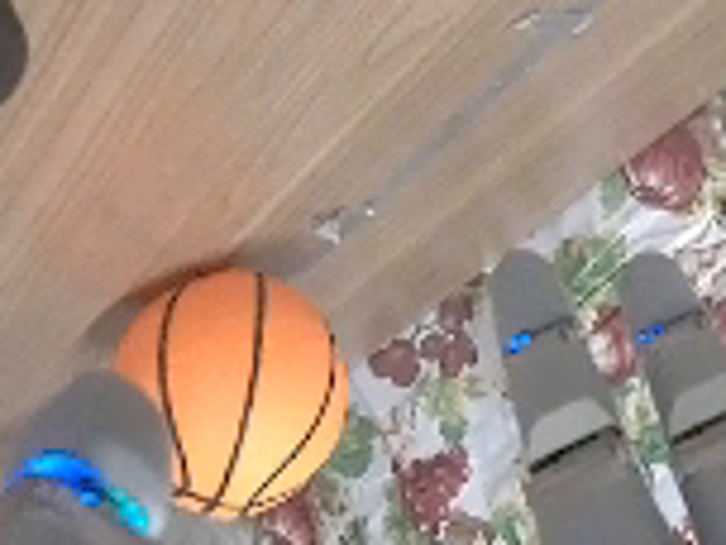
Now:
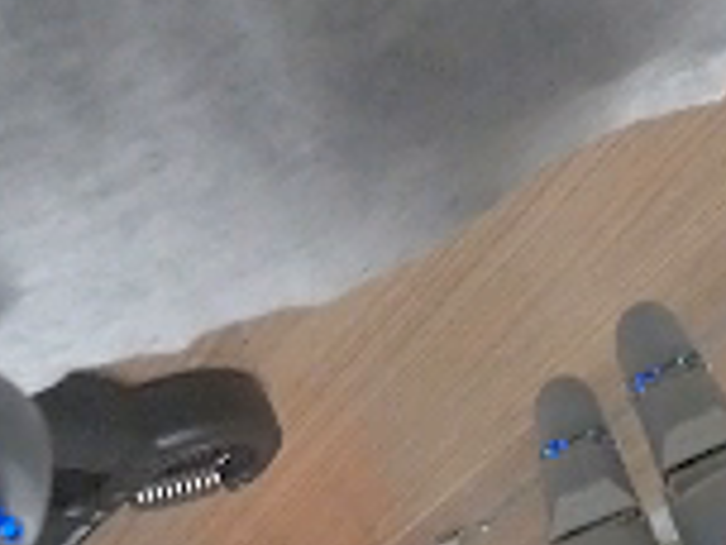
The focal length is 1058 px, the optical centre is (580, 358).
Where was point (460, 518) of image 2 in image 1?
[338, 194]
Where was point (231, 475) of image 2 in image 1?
out of view
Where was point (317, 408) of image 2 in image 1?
[93, 13]
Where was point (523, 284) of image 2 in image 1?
out of view
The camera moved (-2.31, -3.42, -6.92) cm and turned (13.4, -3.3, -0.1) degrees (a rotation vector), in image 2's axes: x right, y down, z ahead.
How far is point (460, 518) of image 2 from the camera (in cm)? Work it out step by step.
In image 1: (338, 194)
Lens distortion: small, but non-square pixels can throw off triangulation
Estimated depth: about 60.4 cm
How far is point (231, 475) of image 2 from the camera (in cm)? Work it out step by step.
In image 1: out of view, so can't triangulate
Estimated depth: about 35.3 cm
